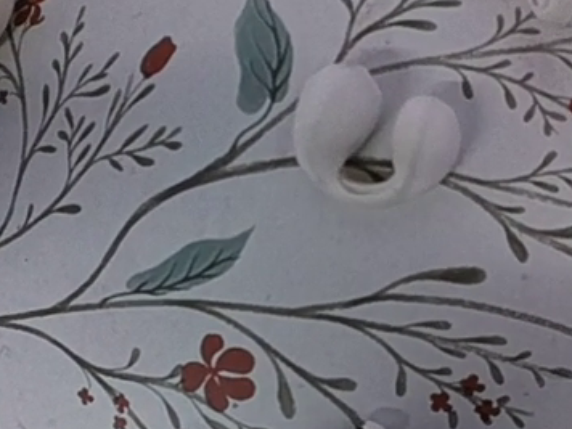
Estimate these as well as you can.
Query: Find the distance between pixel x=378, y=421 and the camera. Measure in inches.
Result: I'd estimate 3.7 inches.
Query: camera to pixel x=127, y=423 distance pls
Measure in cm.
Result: Roughly 10.8 centimetres from the viewpoint.
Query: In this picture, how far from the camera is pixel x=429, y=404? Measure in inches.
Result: Around 3.6 inches.
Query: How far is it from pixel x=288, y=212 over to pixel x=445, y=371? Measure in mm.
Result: About 40 millimetres, straight-line.
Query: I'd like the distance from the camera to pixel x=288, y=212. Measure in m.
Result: Its depth is about 0.101 metres.
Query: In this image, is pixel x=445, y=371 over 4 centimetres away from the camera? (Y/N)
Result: Y
